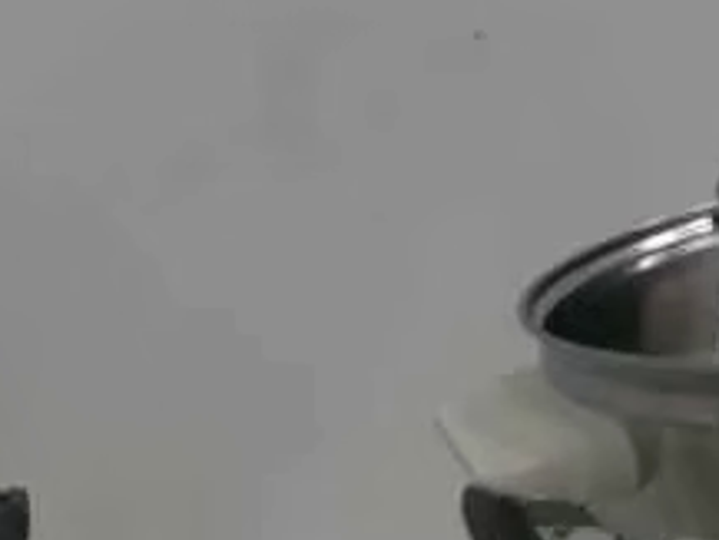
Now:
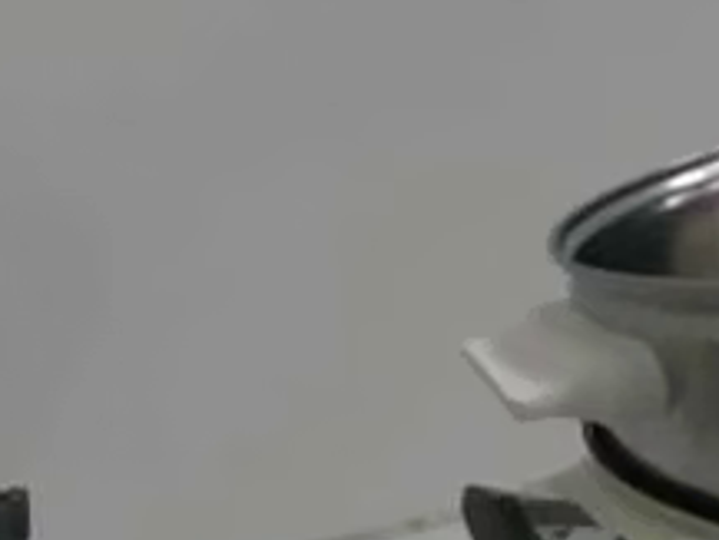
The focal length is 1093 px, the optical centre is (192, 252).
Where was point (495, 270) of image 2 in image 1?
[468, 321]
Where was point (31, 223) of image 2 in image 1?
out of view
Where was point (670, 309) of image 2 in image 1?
[640, 386]
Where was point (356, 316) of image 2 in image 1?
[327, 366]
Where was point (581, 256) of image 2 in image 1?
[550, 325]
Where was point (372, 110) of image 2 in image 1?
[345, 159]
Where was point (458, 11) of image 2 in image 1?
[433, 61]
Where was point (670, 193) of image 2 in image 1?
[643, 255]
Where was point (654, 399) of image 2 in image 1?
[624, 479]
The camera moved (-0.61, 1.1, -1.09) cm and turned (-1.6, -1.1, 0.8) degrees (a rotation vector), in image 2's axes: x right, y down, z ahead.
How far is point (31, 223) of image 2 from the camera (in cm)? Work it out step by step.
In image 1: out of view, so can't triangulate
Estimated depth ≈ 70.1 cm
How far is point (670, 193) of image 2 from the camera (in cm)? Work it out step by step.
In image 1: (643, 255)
Lens distortion: small
Without the rotation = (643, 255) rotated by (1.6, 1.1, -0.8) degrees = (668, 218)
Parallax in y = 218 − 193 = 25 px
Pixels from centre = 218 − 252 = -34 px
Depth = (focal length × move down − pixels from centre × move ahead) / parallax = (1093 × 1.1 − (-34) × (-1.09)) / 25 = (1202.3 − 37.06) / 25 = 1165.24 / 25 = 46.6 cm
